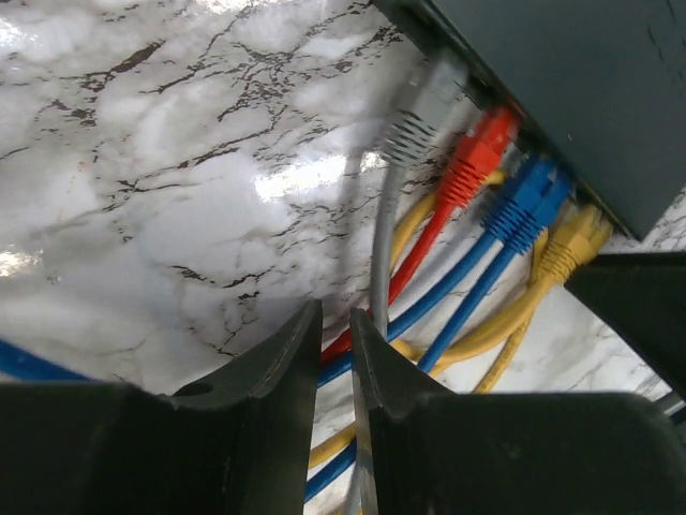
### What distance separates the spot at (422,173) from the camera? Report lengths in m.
0.149 m.

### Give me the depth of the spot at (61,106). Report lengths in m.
0.096 m.

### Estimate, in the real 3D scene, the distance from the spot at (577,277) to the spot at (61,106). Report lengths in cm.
19.8 cm.

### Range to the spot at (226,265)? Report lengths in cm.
13.1 cm.

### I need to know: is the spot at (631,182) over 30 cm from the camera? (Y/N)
N.

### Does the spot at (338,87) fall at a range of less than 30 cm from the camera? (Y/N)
Y.

